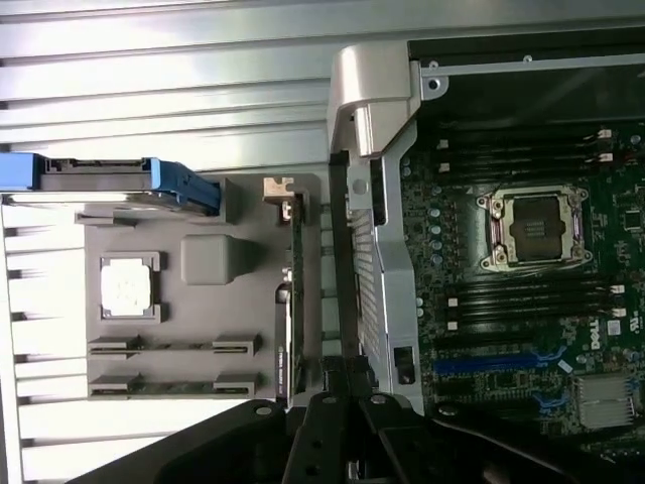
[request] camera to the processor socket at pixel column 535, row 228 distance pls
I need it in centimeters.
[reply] 35.5 cm
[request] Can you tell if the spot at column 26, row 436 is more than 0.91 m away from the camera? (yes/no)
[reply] No
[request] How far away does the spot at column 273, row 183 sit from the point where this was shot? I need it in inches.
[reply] 9.8 in
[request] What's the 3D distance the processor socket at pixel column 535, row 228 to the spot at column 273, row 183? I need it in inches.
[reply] 9.7 in
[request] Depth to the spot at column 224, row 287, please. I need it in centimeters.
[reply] 36.5 cm
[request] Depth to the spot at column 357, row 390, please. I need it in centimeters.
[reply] 12.3 cm
